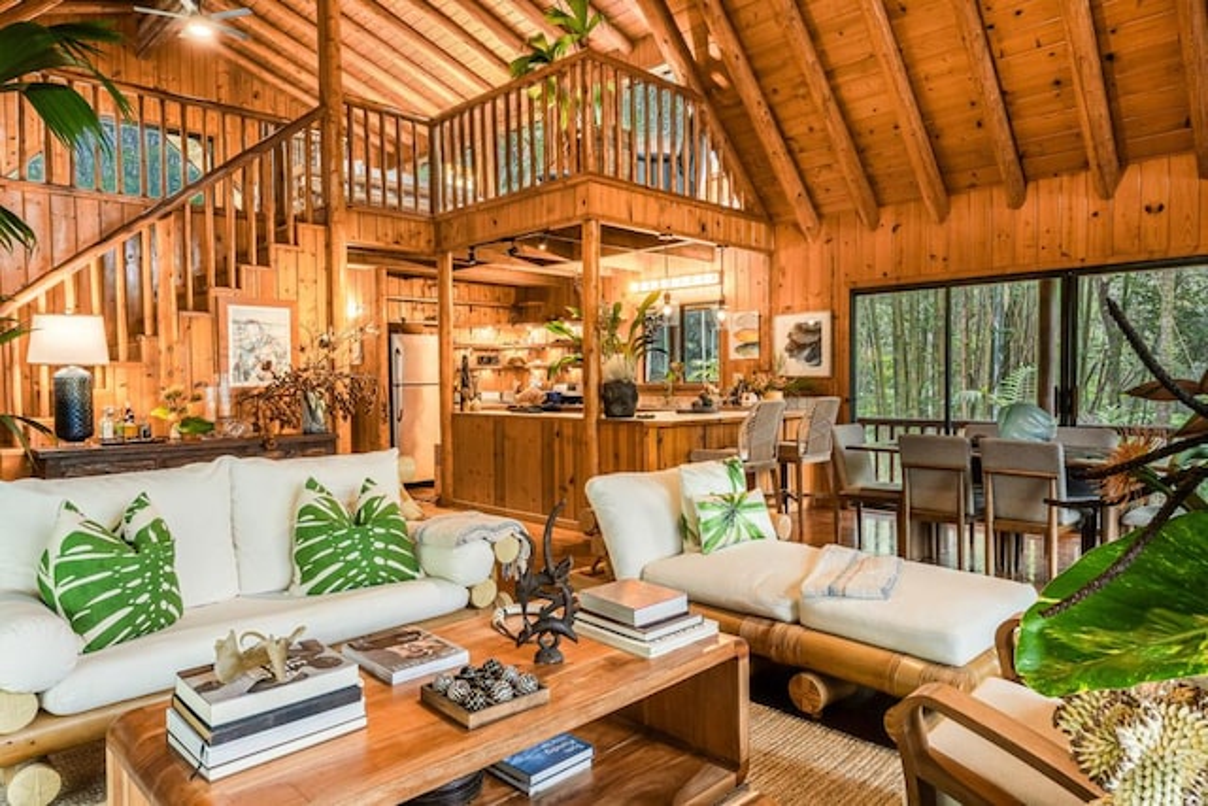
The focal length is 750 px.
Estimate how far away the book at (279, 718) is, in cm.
155.8
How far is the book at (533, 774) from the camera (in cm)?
196.1
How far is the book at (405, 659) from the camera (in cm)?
201.8
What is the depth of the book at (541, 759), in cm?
200.9
